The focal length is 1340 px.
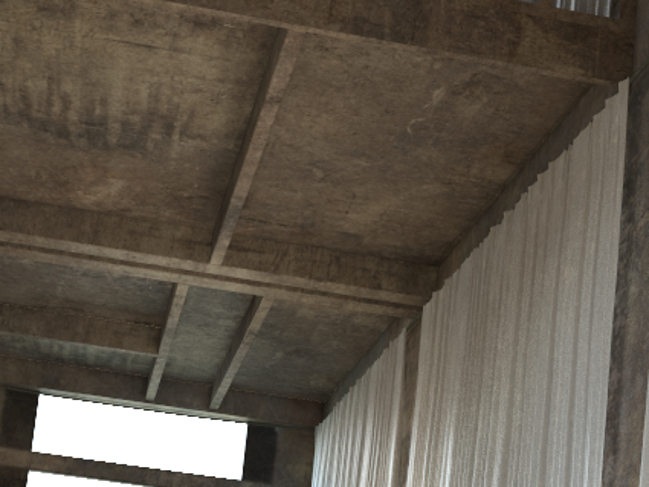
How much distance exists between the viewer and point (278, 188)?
19.6 meters

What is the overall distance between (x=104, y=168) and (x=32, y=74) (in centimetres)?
264

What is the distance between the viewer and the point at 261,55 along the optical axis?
16177mm

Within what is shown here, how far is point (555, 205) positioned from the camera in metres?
16.0

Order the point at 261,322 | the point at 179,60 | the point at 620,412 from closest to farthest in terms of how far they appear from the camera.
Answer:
the point at 620,412
the point at 179,60
the point at 261,322

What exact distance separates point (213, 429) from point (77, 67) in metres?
43.0

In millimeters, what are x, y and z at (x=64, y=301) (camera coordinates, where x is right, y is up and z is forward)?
(-4847, -1051, 25236)

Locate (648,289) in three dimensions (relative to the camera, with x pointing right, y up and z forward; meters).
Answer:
(3.09, -0.46, 13.25)

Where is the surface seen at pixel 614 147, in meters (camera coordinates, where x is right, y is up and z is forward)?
(2.97, 0.93, 14.55)

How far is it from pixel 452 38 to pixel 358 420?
11770mm

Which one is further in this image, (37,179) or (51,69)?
(37,179)

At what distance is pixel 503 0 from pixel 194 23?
3361 mm

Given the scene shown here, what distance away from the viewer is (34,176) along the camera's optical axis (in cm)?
1996

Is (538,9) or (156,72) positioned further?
(156,72)

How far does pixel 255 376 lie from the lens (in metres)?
28.8

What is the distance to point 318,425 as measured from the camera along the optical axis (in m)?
30.0

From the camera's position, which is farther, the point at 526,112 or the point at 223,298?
the point at 223,298

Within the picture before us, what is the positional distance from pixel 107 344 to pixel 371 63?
1147 centimetres

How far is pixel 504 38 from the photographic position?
1476 centimetres

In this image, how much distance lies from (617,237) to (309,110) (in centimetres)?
487

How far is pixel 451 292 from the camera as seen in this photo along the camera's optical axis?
65.7ft

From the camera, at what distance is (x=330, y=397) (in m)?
29.5

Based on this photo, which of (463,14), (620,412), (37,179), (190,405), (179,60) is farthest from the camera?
(190,405)
